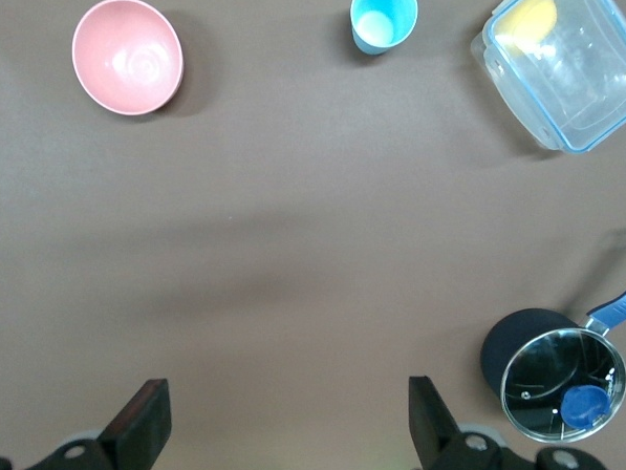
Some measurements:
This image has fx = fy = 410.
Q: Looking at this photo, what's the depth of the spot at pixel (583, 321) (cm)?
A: 55.8 centimeters
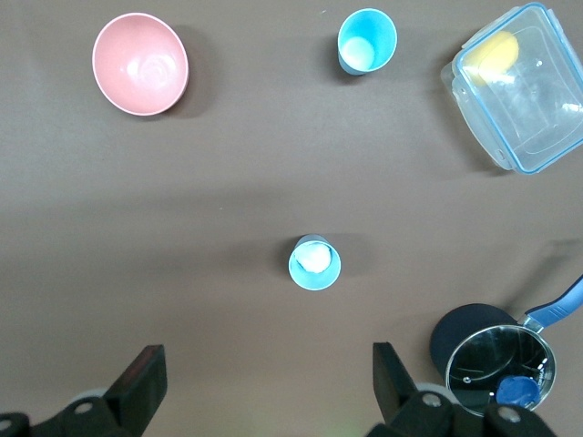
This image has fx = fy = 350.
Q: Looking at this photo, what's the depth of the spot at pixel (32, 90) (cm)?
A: 55.4 centimeters
